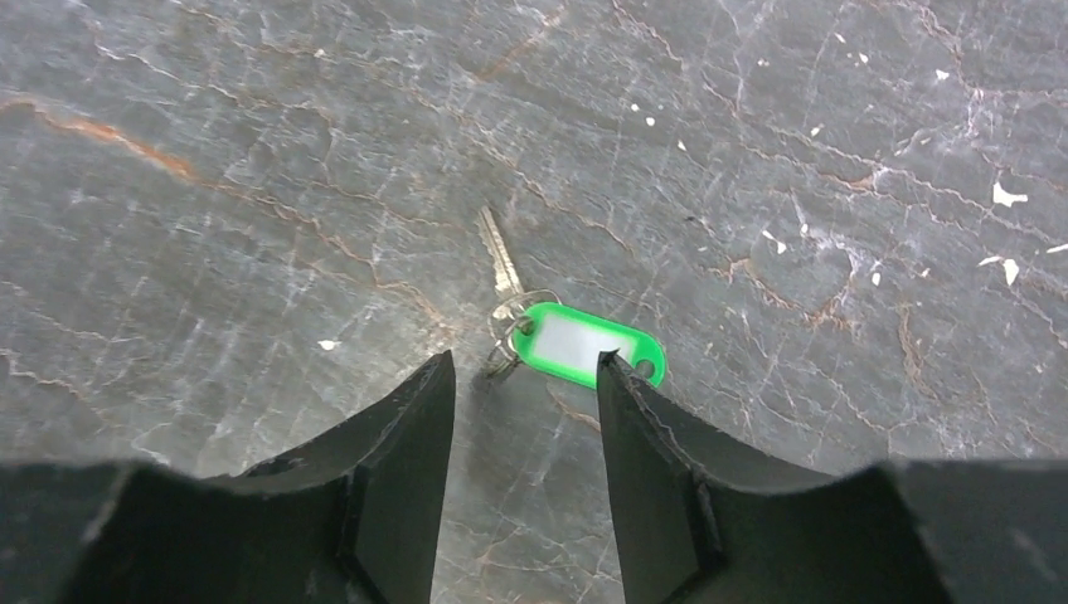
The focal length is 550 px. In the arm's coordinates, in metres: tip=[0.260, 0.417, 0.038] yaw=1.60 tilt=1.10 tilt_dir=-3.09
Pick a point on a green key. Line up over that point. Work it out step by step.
Green key: pixel (566, 336)
Where the gripper would land: (528, 372)
Offset right in the image ~ 0.012 m
Offset up in the image ~ 0.011 m
Image right, in the arm's axes = (cos(yaw), sin(yaw)) = (cos(1.60), sin(1.60)) = (-0.029, 1.000)
Image up, in the arm's axes = (-sin(yaw), cos(yaw)) = (-1.000, -0.029)
Move = offset right * image right + offset up * image up = 0.012 * (-0.029, 1.000) + 0.011 * (-1.000, -0.029) = (-0.011, 0.012) m
Goal = tip + move = (0.260, 0.417) + (-0.011, 0.012) = (0.249, 0.429) m
Distance to move = sqrt((-0.011)**2 + 0.012**2) = 0.016 m
Lined up before the move (within 0.02 m)? 0.016 < 0.02, so yes
